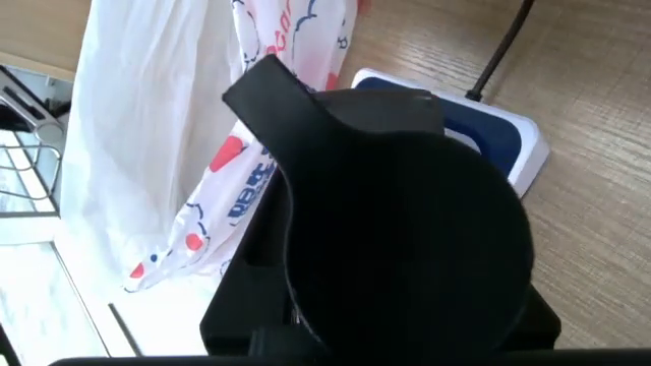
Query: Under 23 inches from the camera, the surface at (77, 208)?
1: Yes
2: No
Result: 1
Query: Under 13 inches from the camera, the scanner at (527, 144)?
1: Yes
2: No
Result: 1
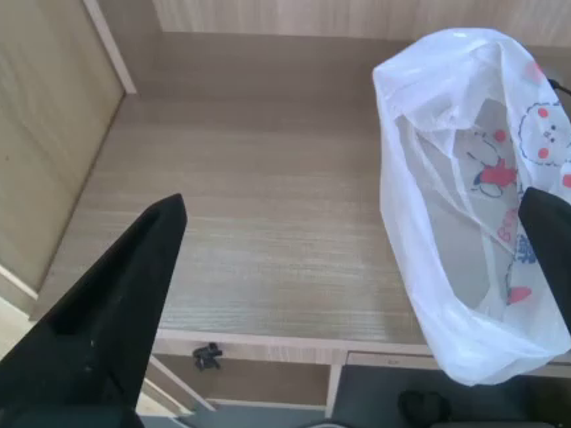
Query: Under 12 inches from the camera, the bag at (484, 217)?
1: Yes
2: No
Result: 2
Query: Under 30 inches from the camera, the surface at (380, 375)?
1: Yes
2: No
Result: 2
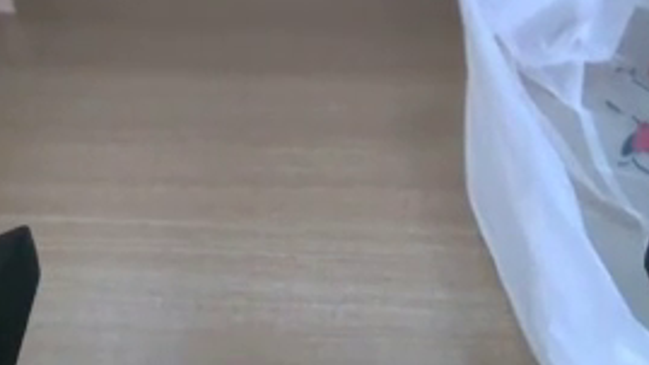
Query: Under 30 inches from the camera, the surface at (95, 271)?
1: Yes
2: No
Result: 1
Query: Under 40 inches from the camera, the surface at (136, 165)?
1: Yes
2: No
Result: 1
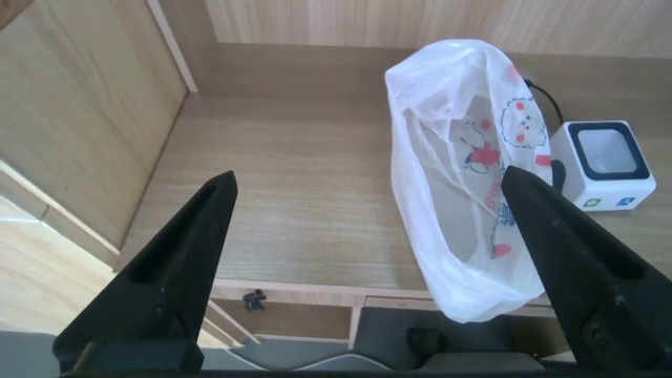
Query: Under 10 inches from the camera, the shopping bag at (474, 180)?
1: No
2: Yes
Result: 1
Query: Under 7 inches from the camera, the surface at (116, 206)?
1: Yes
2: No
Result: 2
